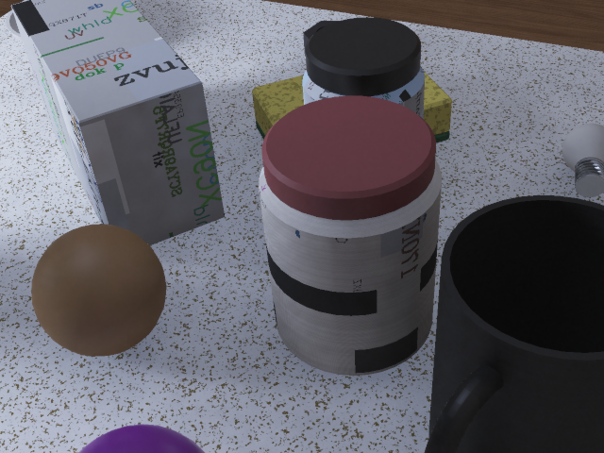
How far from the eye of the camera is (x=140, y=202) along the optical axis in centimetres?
44.4

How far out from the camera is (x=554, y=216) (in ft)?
1.03

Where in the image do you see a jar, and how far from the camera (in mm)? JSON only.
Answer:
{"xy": [351, 231], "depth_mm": 320}

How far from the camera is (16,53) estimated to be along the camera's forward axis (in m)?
0.66

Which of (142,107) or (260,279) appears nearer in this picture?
(142,107)

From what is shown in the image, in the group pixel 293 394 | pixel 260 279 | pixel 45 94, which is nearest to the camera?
pixel 293 394

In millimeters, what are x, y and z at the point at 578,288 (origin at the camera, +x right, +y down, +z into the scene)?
(115, 26, 332)

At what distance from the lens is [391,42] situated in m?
0.39

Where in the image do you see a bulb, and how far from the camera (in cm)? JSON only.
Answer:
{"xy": [590, 157], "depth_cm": 46.4}

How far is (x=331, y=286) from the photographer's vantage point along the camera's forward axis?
0.34 metres

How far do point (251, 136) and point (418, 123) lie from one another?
0.726ft

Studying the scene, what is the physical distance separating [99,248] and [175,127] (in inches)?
3.57

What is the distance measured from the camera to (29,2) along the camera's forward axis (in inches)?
20.07

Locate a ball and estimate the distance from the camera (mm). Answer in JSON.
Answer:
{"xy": [98, 290], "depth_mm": 362}

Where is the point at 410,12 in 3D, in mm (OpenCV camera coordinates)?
(302, -599, 2220)

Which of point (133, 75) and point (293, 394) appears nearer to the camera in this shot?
point (293, 394)

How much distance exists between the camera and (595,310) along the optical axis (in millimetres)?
333

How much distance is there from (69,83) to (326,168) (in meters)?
0.18

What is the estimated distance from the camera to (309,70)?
0.39 meters

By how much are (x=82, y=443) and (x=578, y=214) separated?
0.24m

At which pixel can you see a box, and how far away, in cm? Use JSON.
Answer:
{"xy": [124, 114], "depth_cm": 40.7}
